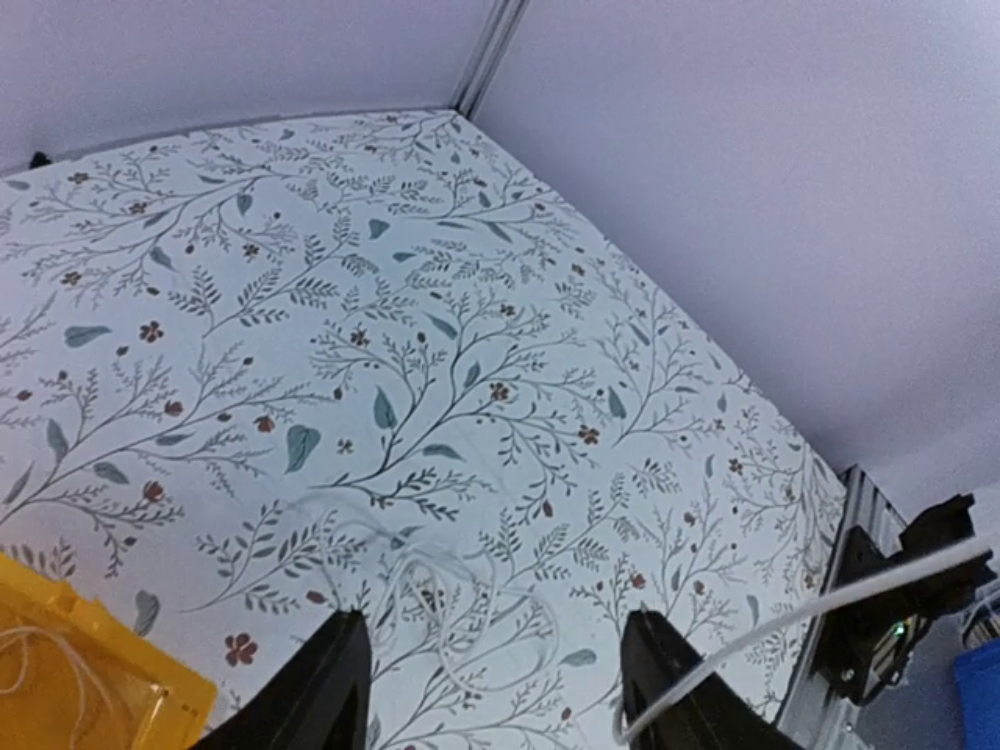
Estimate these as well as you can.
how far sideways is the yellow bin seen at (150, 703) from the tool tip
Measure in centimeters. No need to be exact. left by 13
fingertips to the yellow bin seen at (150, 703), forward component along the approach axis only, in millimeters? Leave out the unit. 13
